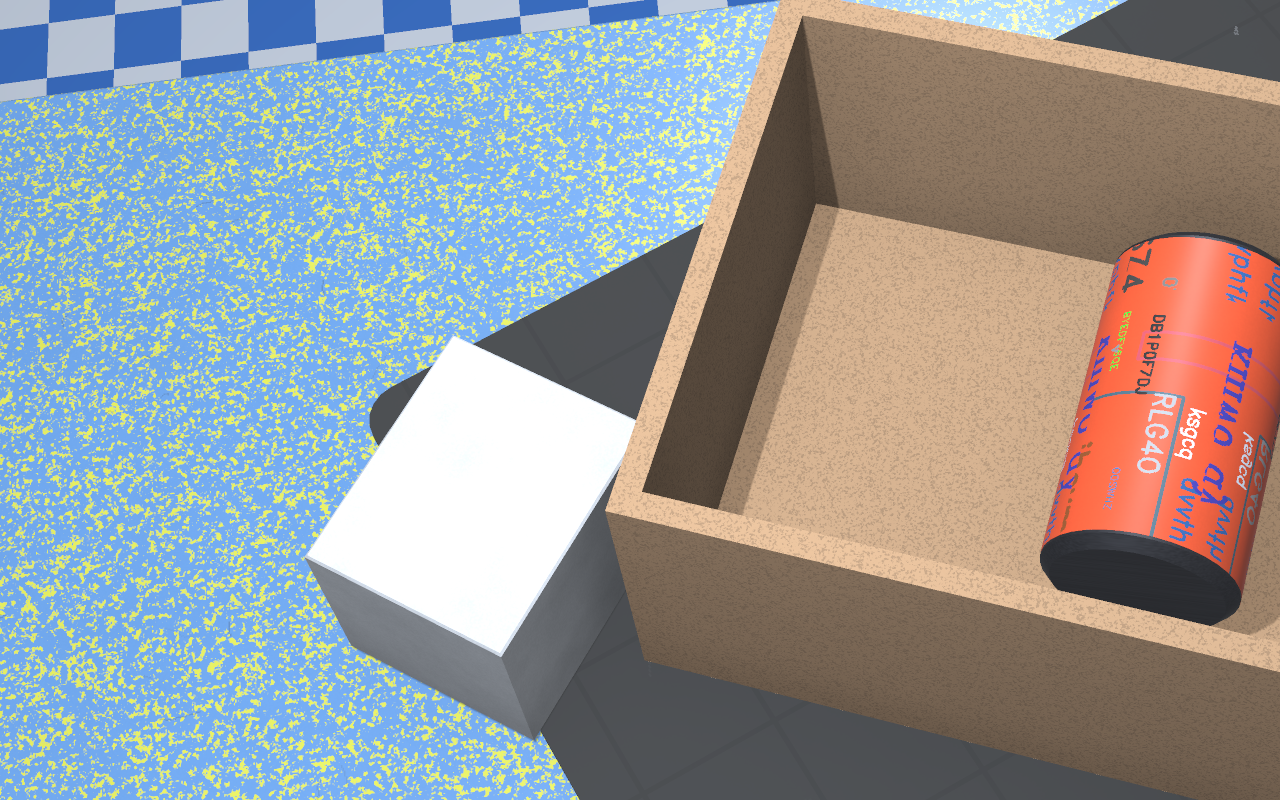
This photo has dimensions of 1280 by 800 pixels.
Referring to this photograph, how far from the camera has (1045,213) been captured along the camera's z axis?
0.90 meters

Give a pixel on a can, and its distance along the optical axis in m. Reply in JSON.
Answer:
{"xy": [1172, 431], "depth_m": 0.807}

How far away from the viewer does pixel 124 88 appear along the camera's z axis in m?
1.00

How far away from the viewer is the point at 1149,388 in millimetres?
816

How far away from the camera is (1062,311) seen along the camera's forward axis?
0.91m

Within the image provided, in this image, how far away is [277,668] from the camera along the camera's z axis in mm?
877

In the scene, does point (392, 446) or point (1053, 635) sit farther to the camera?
point (392, 446)

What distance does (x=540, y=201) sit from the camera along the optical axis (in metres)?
0.96

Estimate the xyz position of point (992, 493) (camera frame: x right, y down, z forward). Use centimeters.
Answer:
(12.3, 3.3, 87.5)

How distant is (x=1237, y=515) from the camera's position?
80.4 cm

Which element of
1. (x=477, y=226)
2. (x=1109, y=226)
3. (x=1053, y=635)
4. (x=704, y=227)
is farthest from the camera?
(x=477, y=226)

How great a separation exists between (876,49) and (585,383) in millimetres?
167

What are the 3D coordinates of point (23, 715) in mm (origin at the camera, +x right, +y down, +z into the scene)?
(-216, 111, 879)

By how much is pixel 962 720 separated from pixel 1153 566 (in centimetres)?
8.1

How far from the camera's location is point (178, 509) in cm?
91.1

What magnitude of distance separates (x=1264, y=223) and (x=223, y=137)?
15.81 inches

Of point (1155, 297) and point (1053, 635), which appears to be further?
point (1155, 297)

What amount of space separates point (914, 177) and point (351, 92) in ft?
0.77
